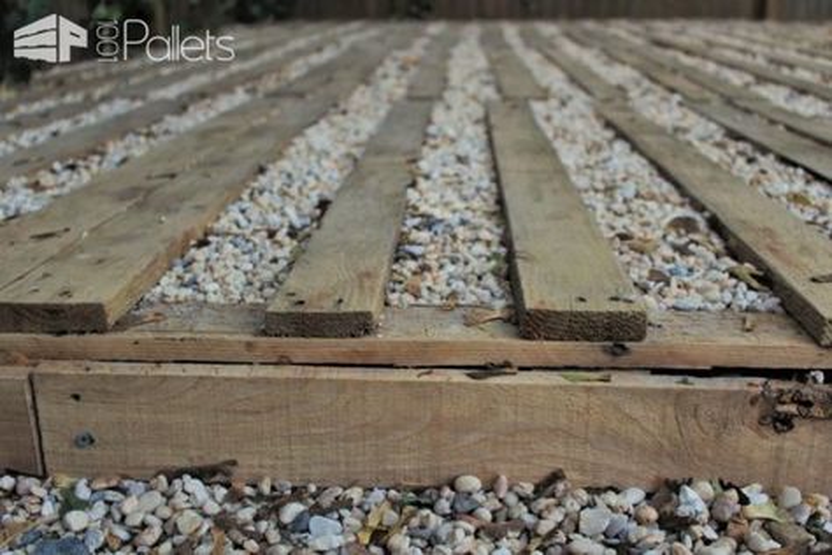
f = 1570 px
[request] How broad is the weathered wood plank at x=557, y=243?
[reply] 8 cm
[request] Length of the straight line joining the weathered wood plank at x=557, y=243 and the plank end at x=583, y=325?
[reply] 20 cm
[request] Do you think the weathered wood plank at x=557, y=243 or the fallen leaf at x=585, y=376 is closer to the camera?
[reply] The fallen leaf
